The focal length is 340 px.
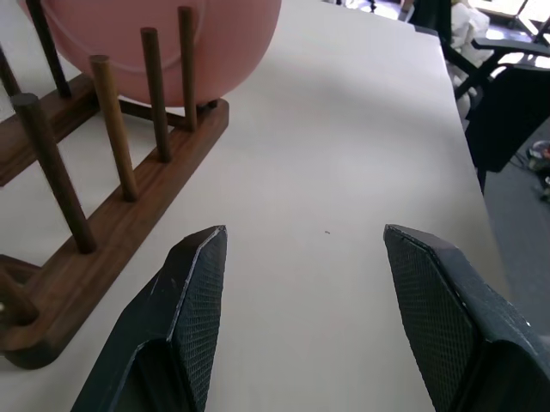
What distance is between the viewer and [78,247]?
0.157m

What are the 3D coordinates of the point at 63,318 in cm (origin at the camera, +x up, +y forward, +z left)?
(-4.7, 13.9, 8.8)

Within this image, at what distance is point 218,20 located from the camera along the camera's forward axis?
0.189m

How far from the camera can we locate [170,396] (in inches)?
2.47

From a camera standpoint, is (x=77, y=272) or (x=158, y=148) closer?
(x=77, y=272)

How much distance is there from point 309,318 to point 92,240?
11.1 cm

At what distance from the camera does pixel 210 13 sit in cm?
18.6

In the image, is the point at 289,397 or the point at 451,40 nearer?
the point at 289,397

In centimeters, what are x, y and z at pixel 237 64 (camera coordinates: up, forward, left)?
(9.1, 21.4, 2.4)

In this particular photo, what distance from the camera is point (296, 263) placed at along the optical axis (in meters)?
0.190

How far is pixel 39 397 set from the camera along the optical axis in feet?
0.432

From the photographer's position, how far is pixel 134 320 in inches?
2.49

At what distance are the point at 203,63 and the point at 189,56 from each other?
12 mm

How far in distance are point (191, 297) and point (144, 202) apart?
0.434ft

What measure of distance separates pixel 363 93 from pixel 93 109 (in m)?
0.253

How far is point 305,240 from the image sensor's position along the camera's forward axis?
203 millimetres

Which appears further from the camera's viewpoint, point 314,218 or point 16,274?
point 314,218
